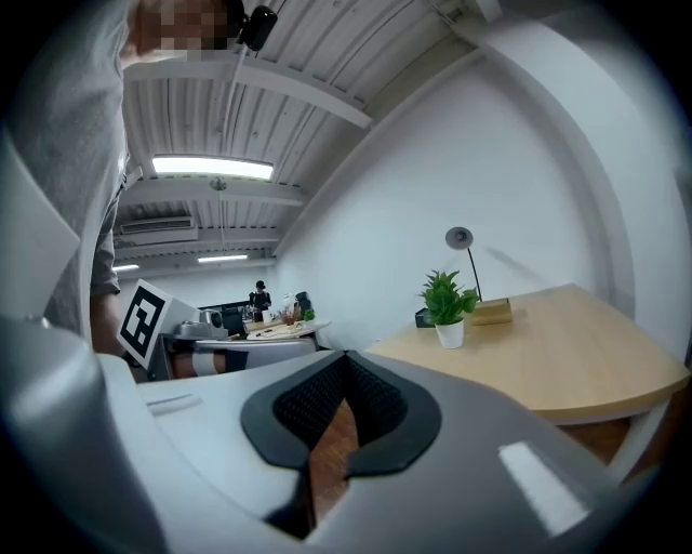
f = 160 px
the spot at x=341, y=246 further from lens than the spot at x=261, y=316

no

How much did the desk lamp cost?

The photo can't tell.

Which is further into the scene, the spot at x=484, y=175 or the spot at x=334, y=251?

spot at x=334, y=251

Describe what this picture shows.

A wide-angle view from a gripper shows a white room with a table holding a lamp and a potted plant, a person standing close by on the left, and cluttered tables in the background.

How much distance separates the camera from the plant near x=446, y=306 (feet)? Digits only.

1.6

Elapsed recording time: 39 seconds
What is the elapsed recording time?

39 seconds

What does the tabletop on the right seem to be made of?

It seems to be made of light-coloured wood or a wood-look laminate.

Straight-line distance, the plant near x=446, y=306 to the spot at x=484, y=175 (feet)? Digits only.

3.3

